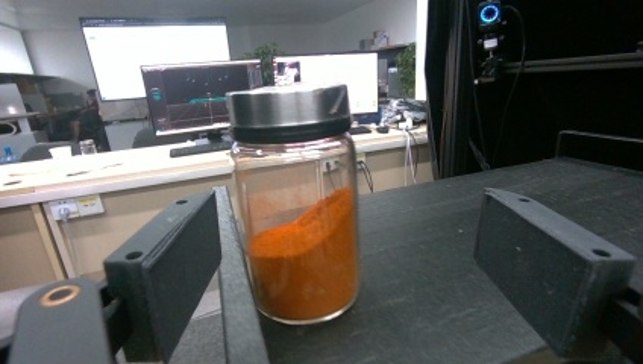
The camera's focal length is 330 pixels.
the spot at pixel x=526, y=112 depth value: 1.26 m
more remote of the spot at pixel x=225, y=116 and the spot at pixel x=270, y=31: The spot at pixel x=270, y=31
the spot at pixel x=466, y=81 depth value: 1.42 m
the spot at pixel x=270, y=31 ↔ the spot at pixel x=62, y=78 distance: 3.27 m
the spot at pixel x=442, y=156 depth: 1.61 m
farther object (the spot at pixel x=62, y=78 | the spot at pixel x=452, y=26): The spot at pixel x=62, y=78
